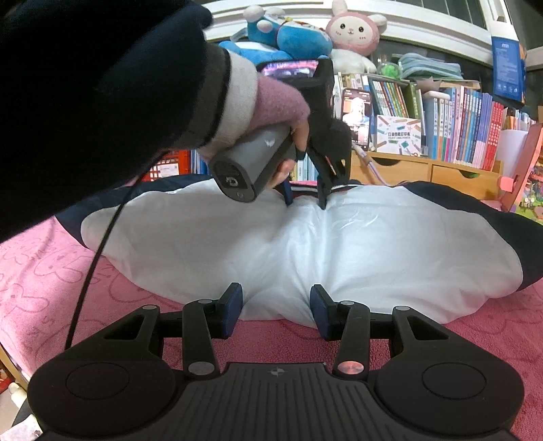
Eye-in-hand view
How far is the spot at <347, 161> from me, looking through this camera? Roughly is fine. around 0.26 meters
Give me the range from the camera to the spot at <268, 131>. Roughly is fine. around 0.17 meters
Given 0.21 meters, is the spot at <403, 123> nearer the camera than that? no
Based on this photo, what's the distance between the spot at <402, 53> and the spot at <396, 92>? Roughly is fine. around 0.20 meters
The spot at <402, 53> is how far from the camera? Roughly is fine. around 0.57 meters
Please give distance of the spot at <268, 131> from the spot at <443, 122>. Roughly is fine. around 0.57 meters
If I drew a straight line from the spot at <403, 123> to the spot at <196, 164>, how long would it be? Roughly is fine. around 0.52 meters
